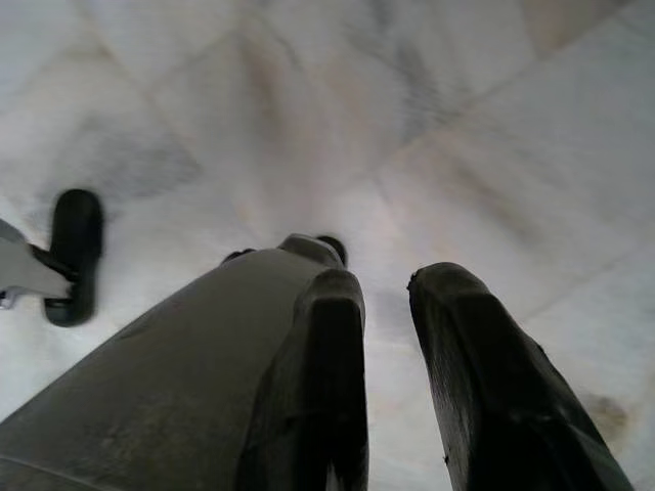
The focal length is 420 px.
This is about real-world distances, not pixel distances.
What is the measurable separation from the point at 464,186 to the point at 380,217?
13.2cm

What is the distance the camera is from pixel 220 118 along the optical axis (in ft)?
1.942

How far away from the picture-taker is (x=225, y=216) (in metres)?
0.602

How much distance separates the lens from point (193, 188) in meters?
0.596

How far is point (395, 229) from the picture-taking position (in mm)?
606

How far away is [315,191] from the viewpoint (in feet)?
1.970

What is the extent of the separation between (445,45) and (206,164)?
38.4 cm

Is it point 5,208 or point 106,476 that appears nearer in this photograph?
point 106,476

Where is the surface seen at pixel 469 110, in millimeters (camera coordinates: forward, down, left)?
(601, -188, -206)

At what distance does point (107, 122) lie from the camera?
580 millimetres

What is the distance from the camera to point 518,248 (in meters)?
0.618

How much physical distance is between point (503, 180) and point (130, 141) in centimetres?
54.1

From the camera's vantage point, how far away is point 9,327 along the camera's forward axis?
61.5 centimetres

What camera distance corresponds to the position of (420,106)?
59.6 centimetres

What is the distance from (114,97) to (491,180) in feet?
1.817

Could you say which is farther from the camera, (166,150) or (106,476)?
(166,150)

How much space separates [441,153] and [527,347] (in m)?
0.571

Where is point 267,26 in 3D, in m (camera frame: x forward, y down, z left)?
(0.583, -0.302, 0.085)

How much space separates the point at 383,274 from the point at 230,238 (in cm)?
22.9

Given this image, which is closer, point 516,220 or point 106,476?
point 106,476

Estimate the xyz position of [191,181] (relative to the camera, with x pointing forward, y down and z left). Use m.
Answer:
(0.595, -0.084, 0.195)
